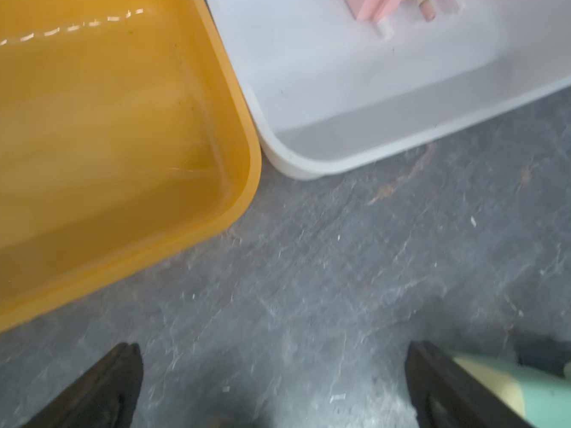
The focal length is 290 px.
how far to strafe and how far to raise or lower to aim at the yellow bin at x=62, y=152 18.0 cm to the left, 0.5 cm up
What forward advance puts the fingertips level with the yellow bin? 17.3 cm
